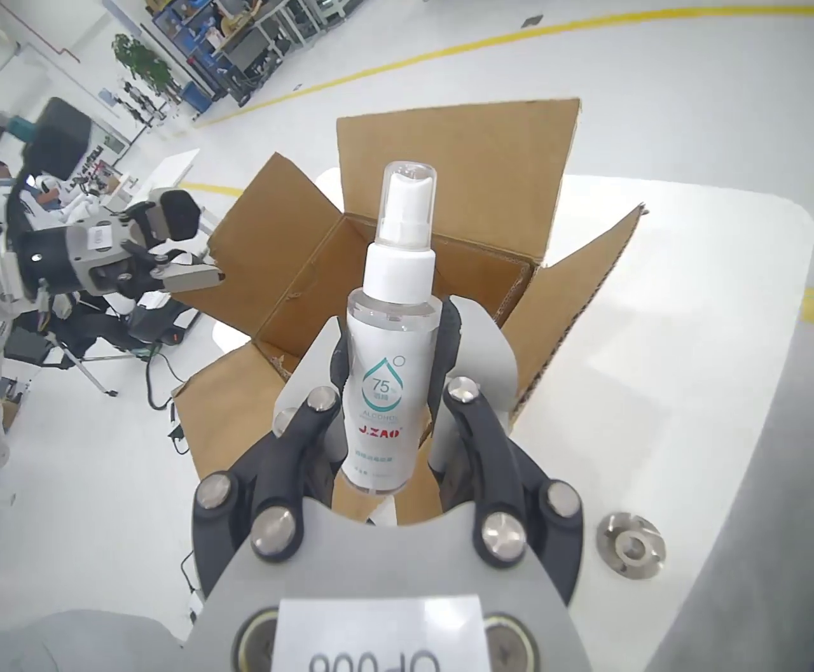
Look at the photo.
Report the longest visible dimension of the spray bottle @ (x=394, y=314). approximately 13.6 cm
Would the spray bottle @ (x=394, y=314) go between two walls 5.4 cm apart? yes
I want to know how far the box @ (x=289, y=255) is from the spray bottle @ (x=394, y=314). approximately 37.3 cm
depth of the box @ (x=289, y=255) approximately 43.8 cm
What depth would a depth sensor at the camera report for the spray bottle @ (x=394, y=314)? approximately 11.0 cm
